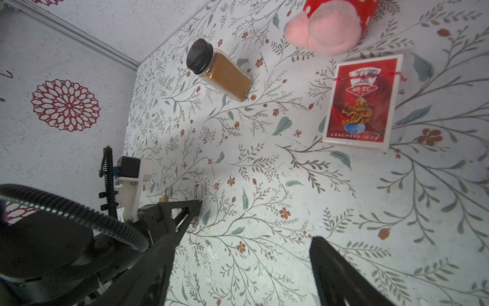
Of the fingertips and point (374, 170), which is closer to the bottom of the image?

the fingertips

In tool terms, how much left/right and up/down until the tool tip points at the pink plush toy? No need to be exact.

right 3 inches, up 4 inches

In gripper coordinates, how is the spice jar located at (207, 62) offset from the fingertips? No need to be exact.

left 2 inches, up 3 inches, forward 8 inches

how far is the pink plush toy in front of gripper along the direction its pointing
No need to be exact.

5 inches

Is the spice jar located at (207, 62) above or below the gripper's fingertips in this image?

above

